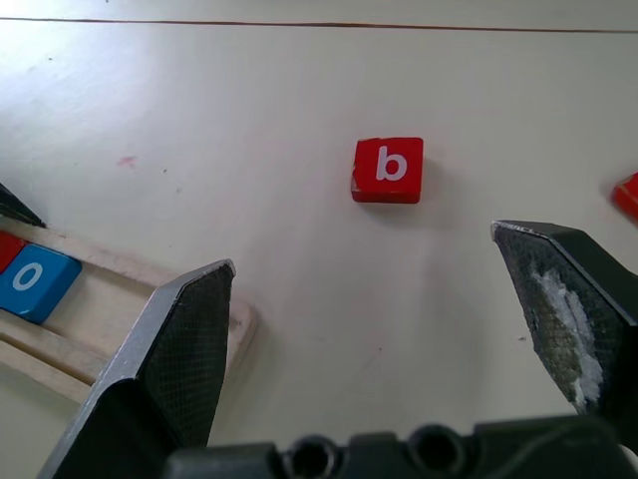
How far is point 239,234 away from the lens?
0.17 m

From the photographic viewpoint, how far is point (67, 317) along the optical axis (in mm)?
161

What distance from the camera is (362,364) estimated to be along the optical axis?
0.14m

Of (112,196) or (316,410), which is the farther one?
(112,196)

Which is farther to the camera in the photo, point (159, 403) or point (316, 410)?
point (316, 410)

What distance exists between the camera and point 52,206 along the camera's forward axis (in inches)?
7.58

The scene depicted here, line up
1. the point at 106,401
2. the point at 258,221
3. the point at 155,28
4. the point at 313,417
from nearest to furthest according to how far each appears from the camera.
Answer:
the point at 106,401
the point at 313,417
the point at 258,221
the point at 155,28

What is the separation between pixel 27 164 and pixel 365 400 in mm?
214

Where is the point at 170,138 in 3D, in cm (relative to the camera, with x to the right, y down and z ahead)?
(-7.5, -5.3, 20.4)

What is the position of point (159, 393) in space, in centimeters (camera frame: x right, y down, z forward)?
(-2.5, 2.5, 6.4)

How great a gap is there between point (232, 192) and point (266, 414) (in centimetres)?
9.7

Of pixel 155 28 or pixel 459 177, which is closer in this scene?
pixel 459 177

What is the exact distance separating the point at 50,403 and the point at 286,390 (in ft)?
0.28

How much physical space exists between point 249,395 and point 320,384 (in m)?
0.02

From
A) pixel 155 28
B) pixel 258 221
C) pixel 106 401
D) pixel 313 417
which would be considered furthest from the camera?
pixel 155 28

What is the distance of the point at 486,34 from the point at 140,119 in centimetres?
19.3

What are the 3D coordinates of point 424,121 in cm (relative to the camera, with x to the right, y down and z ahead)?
(5.1, -5.5, 18.2)

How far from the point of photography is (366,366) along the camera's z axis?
0.440ft

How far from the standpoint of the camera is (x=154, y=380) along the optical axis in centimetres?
6.3

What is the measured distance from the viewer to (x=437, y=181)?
0.17m

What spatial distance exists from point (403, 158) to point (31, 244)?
6.72 inches

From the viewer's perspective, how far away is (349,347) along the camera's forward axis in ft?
0.45

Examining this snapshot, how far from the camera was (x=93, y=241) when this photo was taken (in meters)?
0.18
